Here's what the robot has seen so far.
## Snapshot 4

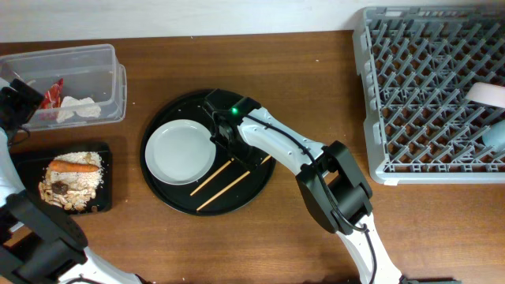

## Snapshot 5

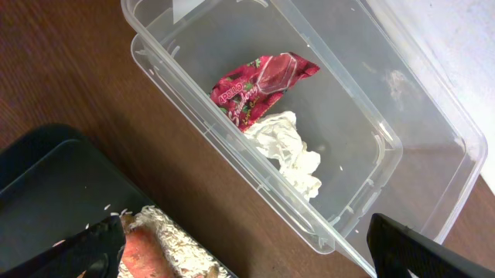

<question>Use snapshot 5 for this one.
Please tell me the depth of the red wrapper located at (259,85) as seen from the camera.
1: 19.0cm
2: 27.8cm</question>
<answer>2</answer>
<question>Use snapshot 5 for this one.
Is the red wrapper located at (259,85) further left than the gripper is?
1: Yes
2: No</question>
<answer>2</answer>
